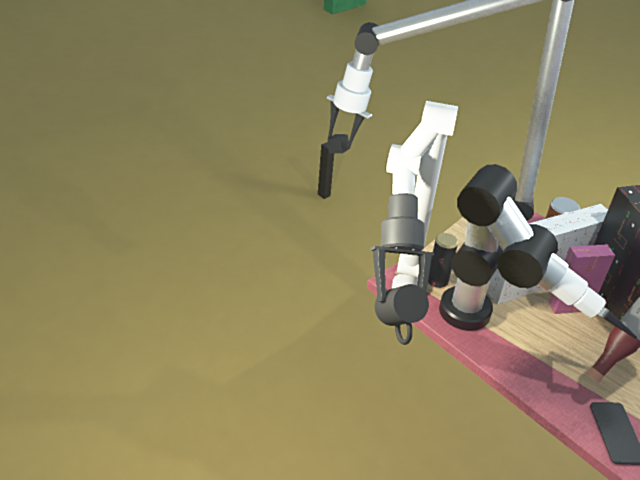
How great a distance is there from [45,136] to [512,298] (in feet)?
7.819

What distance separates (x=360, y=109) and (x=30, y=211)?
167.0 centimetres

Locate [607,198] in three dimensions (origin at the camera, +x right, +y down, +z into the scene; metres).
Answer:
(1.269, -0.183, 3.126)

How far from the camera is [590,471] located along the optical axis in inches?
81.06

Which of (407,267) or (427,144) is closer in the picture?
(427,144)

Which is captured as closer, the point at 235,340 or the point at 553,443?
the point at 553,443

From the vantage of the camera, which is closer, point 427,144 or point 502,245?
point 427,144

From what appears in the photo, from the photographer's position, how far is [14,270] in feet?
8.356

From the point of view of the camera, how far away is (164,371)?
224.1 cm

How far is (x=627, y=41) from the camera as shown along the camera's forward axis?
446.4 cm

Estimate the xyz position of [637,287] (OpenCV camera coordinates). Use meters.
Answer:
(0.690, 0.103, 1.540)

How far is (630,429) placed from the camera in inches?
55.25

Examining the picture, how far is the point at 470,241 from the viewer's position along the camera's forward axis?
147.6cm

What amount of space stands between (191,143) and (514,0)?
80.15 inches

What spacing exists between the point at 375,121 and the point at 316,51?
808mm

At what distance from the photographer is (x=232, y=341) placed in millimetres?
2354

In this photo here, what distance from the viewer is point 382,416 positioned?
7.090ft
